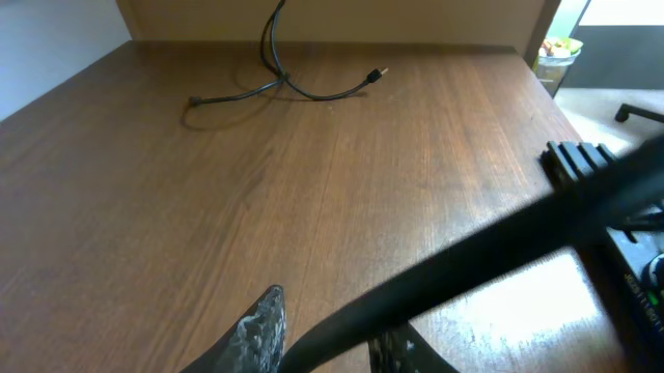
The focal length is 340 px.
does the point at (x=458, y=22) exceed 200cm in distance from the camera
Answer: Nope
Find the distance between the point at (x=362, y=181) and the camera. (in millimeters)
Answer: 370
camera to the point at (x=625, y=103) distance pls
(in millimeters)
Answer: 1909
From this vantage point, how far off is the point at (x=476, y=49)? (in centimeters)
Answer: 63.6
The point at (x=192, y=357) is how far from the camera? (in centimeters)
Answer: 23.8
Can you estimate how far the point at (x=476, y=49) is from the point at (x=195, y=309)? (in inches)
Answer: 25.3
